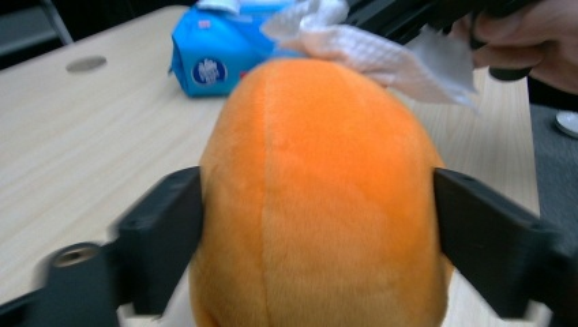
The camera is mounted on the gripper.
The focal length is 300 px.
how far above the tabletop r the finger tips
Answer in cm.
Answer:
8.7 centimetres.
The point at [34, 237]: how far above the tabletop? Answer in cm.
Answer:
0.0 centimetres.
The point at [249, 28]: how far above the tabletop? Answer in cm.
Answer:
6.7 centimetres.
